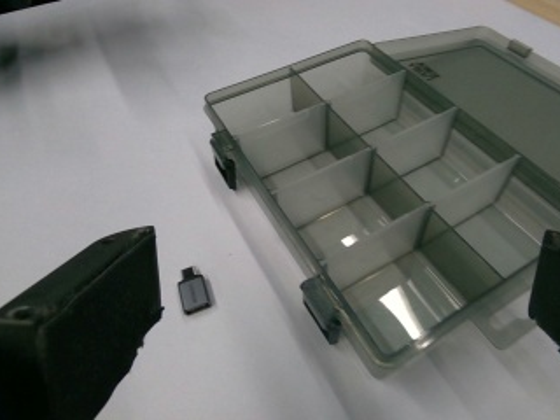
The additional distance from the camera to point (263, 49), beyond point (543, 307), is 28.5 centimetres.
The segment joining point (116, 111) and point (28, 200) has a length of 9.9 centimetres.
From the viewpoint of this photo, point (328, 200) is 22.5 centimetres away.
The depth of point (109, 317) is 7.2 centimetres.
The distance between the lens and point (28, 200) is 26.9 centimetres.
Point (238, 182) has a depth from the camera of 26.0 centimetres.
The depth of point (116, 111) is 32.2 centimetres.
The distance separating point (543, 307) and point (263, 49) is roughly 34.1 centimetres.
